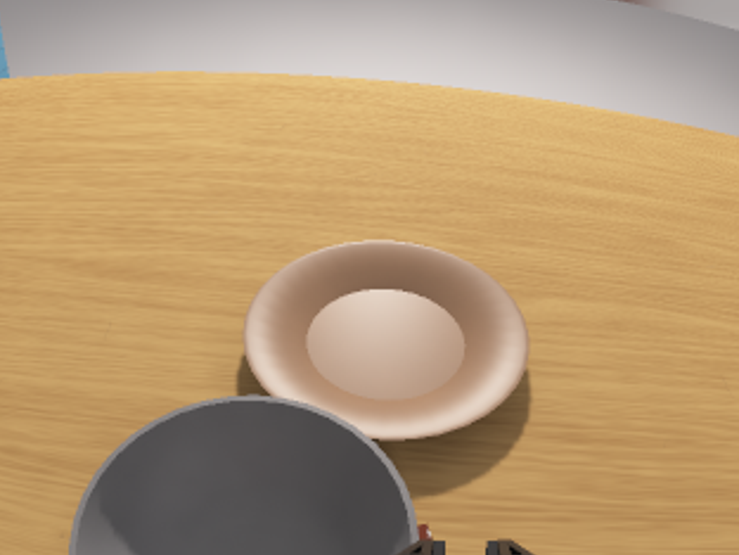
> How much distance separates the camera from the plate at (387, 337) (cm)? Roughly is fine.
~37 cm.
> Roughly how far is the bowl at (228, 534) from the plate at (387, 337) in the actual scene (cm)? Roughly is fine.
~15 cm.
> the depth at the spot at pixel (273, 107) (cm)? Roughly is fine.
~63 cm.
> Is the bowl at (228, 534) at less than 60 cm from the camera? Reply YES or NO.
YES.
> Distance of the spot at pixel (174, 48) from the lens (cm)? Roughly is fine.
~261 cm.
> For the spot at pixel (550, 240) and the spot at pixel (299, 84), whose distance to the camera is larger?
The spot at pixel (299, 84).
